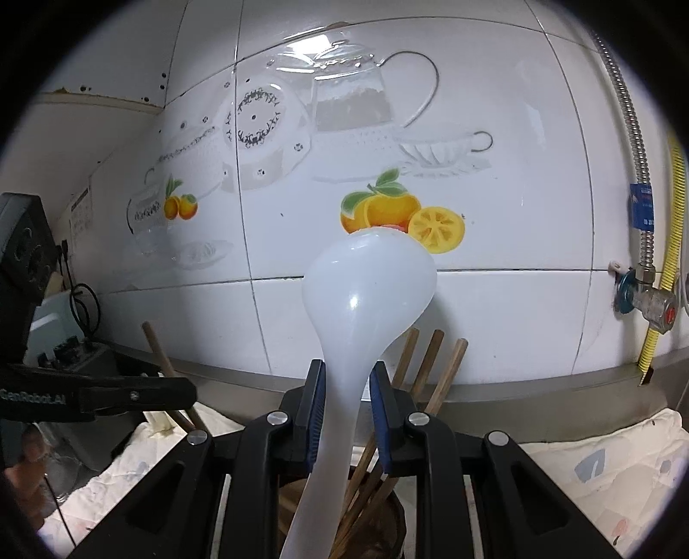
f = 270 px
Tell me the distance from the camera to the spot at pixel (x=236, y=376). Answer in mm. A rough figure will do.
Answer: 279
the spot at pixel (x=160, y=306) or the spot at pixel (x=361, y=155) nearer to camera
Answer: spot at pixel (x=361, y=155)
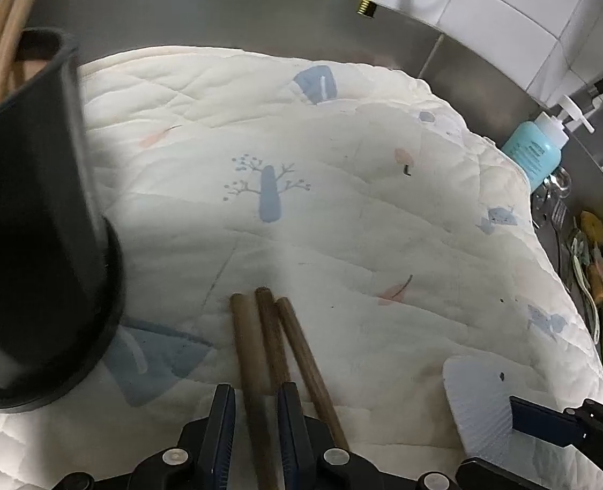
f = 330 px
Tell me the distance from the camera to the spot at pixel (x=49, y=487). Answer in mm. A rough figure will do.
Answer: 71
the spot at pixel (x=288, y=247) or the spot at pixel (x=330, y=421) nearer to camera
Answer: spot at pixel (x=330, y=421)
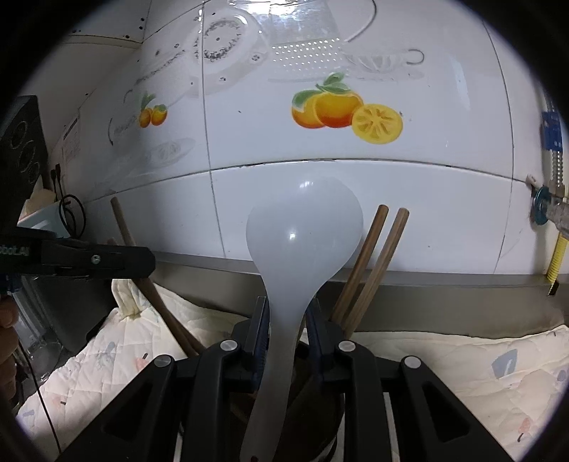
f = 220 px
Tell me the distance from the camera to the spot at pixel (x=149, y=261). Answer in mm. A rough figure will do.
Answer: 114
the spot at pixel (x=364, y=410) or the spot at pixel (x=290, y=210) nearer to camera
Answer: spot at pixel (x=364, y=410)
